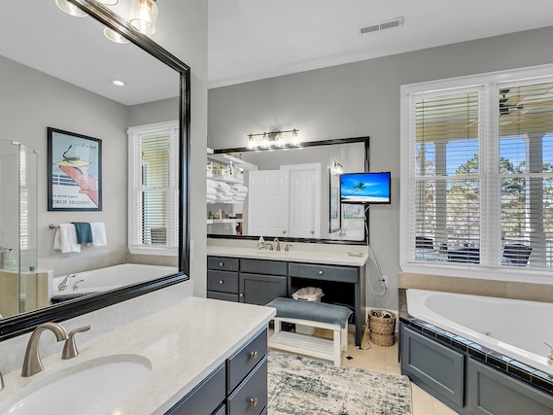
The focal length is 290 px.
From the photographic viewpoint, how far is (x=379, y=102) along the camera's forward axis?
10.2ft

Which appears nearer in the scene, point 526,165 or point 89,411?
point 89,411

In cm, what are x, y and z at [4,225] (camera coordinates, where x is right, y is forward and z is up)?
(-83, 90, -6)

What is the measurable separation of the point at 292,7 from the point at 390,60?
4.25 feet

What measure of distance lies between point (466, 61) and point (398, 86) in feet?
2.09

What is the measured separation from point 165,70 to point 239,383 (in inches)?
60.7

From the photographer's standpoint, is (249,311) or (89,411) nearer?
(89,411)

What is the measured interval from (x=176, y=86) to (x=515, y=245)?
10.2 feet

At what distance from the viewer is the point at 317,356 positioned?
249 centimetres

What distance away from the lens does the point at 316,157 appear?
3349mm

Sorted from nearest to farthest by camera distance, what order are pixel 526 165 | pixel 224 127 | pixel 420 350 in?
1. pixel 420 350
2. pixel 526 165
3. pixel 224 127

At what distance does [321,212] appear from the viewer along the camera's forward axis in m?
3.30

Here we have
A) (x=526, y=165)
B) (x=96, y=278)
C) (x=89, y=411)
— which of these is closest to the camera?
(x=89, y=411)

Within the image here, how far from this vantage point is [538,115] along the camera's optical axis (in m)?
2.56

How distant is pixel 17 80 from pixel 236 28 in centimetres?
215

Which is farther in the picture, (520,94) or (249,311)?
(520,94)

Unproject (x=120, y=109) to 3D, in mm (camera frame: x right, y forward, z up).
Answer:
(-697, 1311, 441)

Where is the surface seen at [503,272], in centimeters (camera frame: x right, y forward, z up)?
(211, 263, -60)

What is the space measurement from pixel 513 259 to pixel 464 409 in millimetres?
1509

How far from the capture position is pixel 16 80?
0.94 metres

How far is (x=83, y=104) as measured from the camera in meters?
1.16

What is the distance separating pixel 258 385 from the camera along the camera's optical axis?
131 centimetres

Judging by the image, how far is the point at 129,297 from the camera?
4.26 feet
